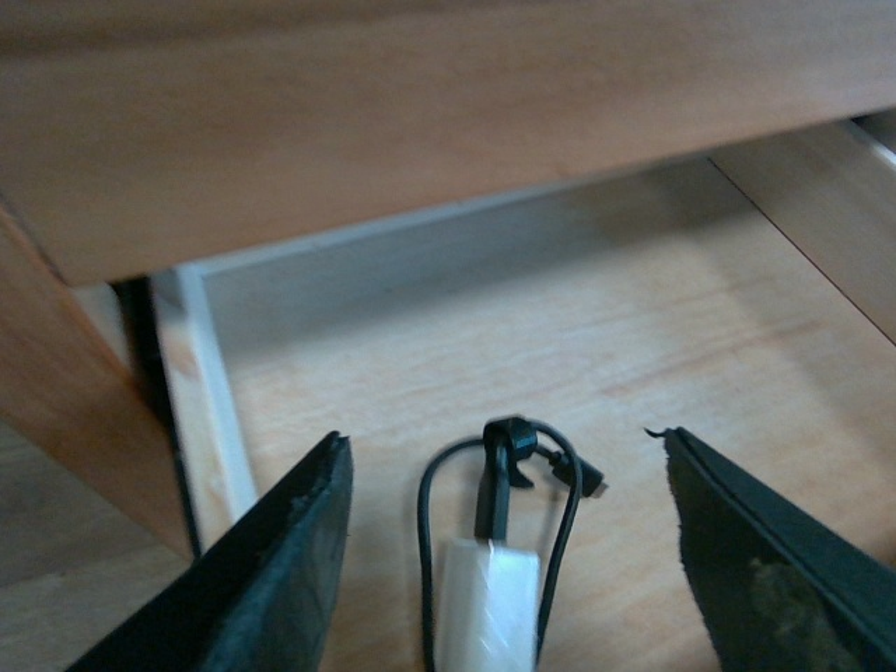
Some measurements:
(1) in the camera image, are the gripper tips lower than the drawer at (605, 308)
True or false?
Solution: True.
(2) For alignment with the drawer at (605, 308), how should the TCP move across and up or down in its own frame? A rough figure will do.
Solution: It's 3in right and 3in down in the gripper's frame.
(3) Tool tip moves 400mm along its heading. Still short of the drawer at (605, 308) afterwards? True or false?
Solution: false
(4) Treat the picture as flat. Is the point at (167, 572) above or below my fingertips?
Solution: In the picture, the point at (167, 572) is below the fingertips.
